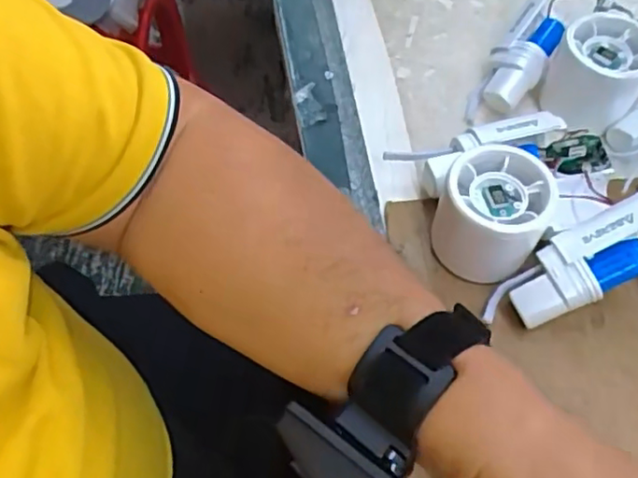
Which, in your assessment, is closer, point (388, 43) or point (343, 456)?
point (343, 456)

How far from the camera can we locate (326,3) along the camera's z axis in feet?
1.618

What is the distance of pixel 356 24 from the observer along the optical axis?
0.483m

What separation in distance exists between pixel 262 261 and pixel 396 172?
150mm

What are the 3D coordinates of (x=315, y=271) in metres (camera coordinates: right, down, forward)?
(-0.002, 0.014, 0.271)

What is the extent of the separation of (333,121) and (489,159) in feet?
0.398

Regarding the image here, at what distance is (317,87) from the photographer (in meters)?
0.451

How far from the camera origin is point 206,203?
0.945 feet

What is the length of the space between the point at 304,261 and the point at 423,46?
261 mm

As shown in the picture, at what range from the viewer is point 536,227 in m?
0.317

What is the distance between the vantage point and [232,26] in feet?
4.956

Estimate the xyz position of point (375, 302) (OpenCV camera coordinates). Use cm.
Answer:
(2.4, 2.7, 26.6)

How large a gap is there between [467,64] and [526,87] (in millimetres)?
53

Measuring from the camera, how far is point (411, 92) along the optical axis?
44.5 centimetres

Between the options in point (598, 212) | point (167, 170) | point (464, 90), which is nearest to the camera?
point (167, 170)

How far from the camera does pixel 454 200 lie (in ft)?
1.068

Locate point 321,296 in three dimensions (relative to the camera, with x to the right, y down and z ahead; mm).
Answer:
(1, 25, 272)

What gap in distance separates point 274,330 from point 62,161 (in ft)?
0.389

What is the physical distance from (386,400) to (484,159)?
156 millimetres

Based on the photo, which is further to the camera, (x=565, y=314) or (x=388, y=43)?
(x=388, y=43)

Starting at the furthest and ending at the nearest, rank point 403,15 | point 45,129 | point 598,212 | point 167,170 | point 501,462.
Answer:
1. point 403,15
2. point 598,212
3. point 167,170
4. point 45,129
5. point 501,462

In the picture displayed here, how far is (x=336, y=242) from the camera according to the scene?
0.274 metres

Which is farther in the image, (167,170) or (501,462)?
(167,170)
